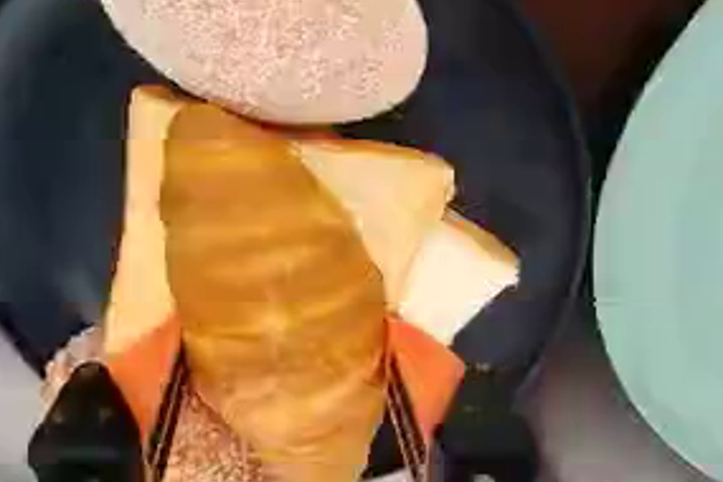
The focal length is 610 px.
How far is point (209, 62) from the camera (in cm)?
17.2
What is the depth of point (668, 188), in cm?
20.7
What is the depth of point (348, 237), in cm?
18.1
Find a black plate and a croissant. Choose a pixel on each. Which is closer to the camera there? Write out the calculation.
Black plate: pixel (49, 74), depth ≈ 23.9 cm
Croissant: pixel (270, 270), depth ≈ 16.5 cm
Depths: 16.5 < 23.9
Closer to the camera: croissant
